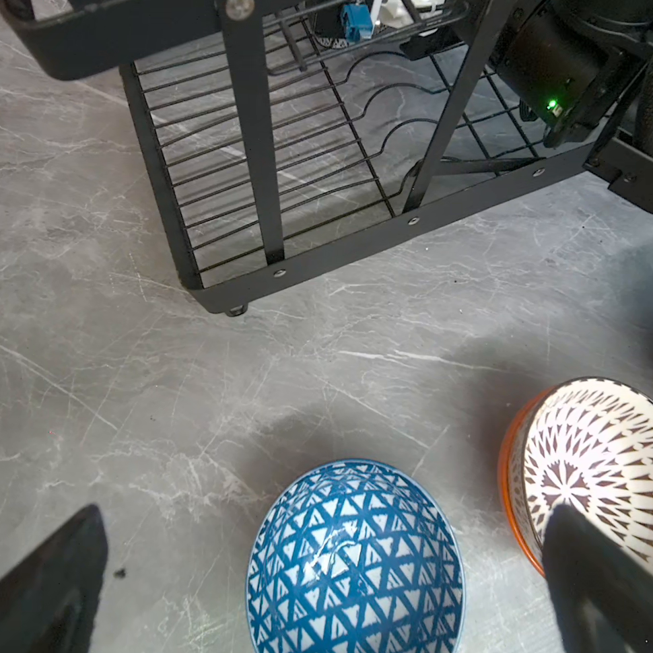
Question: Determine the lateral and vertical displacement of the end effector required to align it with the dish rack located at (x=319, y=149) in the end effector's frame. Report lengths in cm. Roughly is fine. Tell me briefly.
Answer: It needs 1cm to the left and 0cm up.

Question: What tool-frame translation puts the tip on the patterned bowl located at (x=355, y=580) in cm? Roughly is fine. Tell me briefly.
Answer: Estimate: 2cm to the right, 20cm down and 11cm forward.

Question: Along the viewing direction, how far away is the dish rack in cm? Roughly is fine. Tell me briefly.
Answer: I'd say 38cm.

